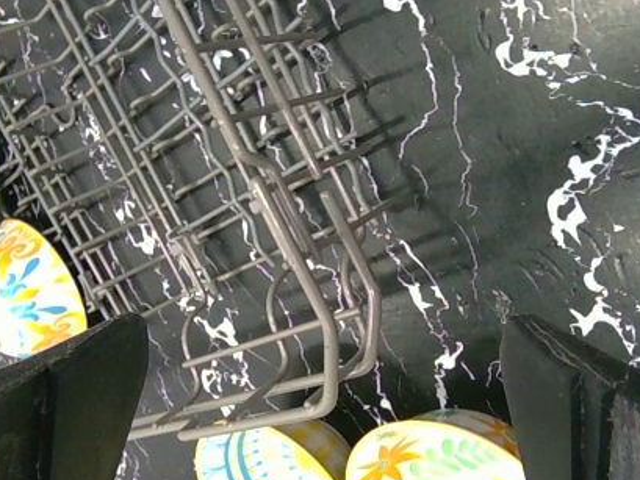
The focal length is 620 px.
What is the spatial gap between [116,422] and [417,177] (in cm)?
20.7

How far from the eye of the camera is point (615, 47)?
23.4cm

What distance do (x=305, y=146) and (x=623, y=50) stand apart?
0.429 feet

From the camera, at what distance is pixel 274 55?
1.042 feet

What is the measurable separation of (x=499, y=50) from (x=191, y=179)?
20.8 centimetres

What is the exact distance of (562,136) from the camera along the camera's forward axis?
25.7 cm

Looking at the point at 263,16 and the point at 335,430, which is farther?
the point at 335,430

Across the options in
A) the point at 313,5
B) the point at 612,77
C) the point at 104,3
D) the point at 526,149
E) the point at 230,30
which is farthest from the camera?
the point at 104,3

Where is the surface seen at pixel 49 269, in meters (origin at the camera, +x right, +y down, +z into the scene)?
(-0.201, 0.022, 0.469)

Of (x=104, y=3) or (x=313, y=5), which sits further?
(x=104, y=3)

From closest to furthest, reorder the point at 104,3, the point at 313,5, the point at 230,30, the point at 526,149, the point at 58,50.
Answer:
the point at 526,149 < the point at 313,5 < the point at 230,30 < the point at 104,3 < the point at 58,50

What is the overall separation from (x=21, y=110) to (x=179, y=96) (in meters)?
0.17

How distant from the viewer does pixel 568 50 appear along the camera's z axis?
9.63 inches

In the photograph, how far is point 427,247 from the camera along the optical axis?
12.32 inches

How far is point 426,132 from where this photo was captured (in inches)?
11.49

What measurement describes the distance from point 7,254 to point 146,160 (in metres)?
0.15

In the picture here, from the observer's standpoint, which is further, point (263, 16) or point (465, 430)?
point (263, 16)

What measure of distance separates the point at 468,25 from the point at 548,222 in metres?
0.09

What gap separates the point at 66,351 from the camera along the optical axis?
0.372ft

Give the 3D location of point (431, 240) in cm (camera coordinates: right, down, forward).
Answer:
(5.7, 0.0, 31.0)

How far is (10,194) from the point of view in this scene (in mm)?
509

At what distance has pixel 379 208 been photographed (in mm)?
317

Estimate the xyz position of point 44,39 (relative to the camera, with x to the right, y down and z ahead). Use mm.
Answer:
(-183, -133, 422)
